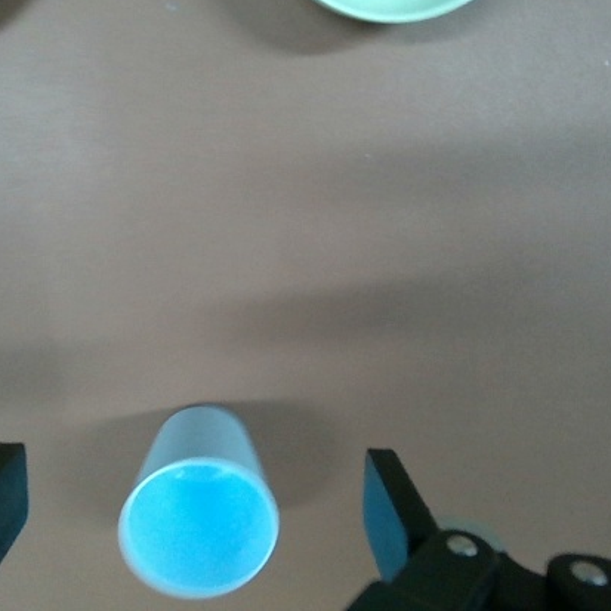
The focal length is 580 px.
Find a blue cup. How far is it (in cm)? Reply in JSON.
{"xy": [200, 521], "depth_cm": 33.0}
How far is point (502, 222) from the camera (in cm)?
34.0
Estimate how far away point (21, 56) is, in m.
0.314
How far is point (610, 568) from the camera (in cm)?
9.5
